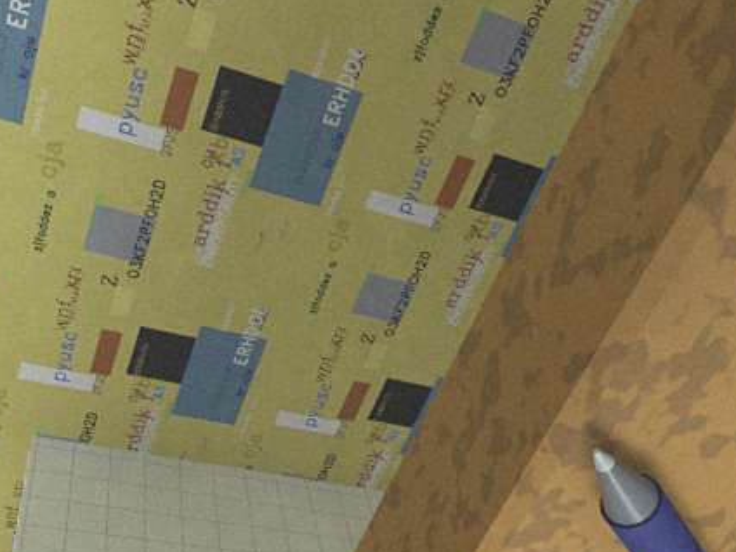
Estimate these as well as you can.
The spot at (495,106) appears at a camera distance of 996 millimeters.
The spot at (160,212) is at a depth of 973 millimeters.
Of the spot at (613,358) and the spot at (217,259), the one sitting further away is the spot at (217,259).
